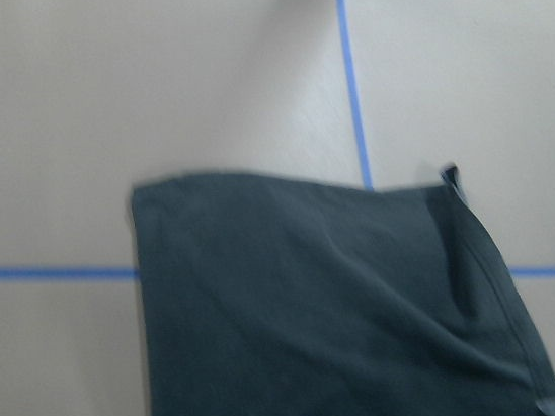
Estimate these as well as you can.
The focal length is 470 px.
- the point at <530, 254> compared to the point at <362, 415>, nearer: the point at <362, 415>
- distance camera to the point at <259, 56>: 0.504 meters
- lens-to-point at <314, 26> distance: 0.537 meters
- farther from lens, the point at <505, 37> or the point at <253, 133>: the point at <505, 37>
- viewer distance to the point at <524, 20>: 0.628 meters
